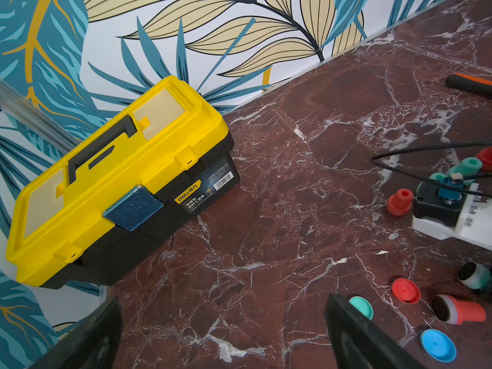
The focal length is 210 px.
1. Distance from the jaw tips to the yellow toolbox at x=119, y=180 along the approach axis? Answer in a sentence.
Measured along the approach axis, the fingertips are short of the yellow toolbox at x=119, y=180 by 192 mm.
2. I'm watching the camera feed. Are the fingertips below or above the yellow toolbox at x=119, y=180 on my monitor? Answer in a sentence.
In the shot, the fingertips are below the yellow toolbox at x=119, y=180.
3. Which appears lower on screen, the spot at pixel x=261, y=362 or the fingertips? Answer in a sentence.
In the 2D image, the spot at pixel x=261, y=362 appears lower than the fingertips.
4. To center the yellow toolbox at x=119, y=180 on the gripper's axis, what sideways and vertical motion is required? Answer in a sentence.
In the tool frame, pointing the fingers straight at the yellow toolbox at x=119, y=180 calls for a shift of 141 mm to the left and 34 mm down.
